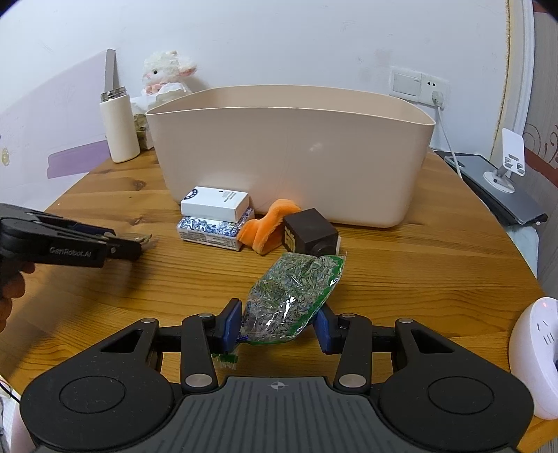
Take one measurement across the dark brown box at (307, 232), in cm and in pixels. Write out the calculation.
Physical span ~ 4.7 cm
Endpoints: (283, 232), (338, 232)
Span in pixels = 338 - 283 = 55 px
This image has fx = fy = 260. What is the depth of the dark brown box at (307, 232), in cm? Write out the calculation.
Distance = focal length * physical span / span in pixels = 260 * 4.7 / 55 = 22.2 cm
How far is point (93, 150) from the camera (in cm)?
62.7
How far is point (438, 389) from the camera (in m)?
0.047
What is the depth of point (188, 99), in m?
0.311
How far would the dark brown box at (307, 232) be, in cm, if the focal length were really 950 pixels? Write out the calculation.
Distance = focal length * physical span / span in pixels = 950 * 4.7 / 55 = 81.2 cm
